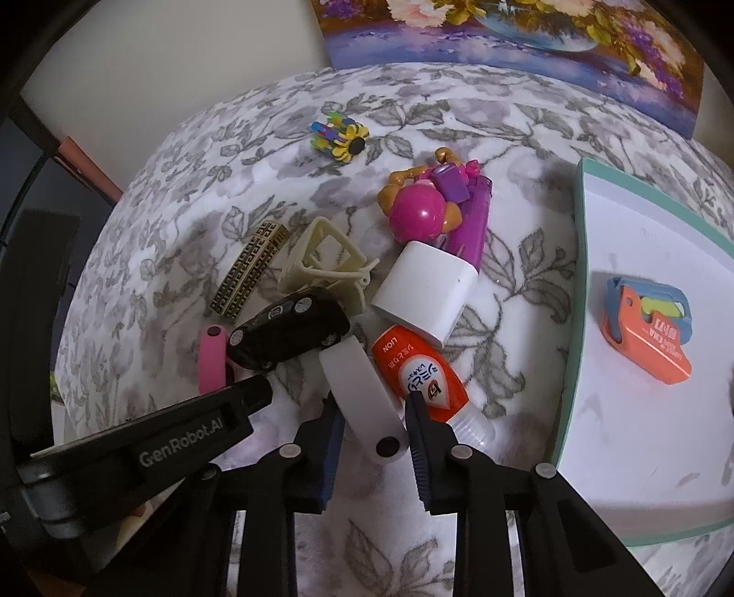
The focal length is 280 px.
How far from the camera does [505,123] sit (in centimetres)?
18.5

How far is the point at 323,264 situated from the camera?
18.1 centimetres

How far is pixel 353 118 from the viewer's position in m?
0.23

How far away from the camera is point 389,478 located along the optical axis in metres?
0.13

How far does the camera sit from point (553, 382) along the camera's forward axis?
125 millimetres

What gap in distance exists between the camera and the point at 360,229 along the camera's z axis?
0.18m

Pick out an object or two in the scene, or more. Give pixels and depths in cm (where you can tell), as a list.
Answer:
- white block [424, 291]: 13.1 cm
- teal-rimmed white tray [584, 239]: 11.6 cm
- white wristband [362, 394]: 10.5 cm
- orange glue bottle [415, 374]: 12.6 cm
- floral painting [504, 36]

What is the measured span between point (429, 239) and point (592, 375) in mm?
119

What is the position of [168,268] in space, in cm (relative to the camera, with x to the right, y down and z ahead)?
(-21.0, -5.6, 23.2)

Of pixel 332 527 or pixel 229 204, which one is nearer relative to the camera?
pixel 332 527

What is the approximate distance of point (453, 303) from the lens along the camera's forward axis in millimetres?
127

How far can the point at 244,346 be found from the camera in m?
0.14

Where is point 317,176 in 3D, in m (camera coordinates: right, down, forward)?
(-0.047, -0.125, 0.214)

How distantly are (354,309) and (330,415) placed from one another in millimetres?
72

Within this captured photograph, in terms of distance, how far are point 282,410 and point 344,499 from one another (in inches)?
2.49

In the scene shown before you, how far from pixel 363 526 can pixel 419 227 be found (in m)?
0.16

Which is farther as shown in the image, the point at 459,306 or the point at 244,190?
the point at 244,190

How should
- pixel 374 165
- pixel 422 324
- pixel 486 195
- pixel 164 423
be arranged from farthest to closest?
pixel 374 165
pixel 486 195
pixel 422 324
pixel 164 423
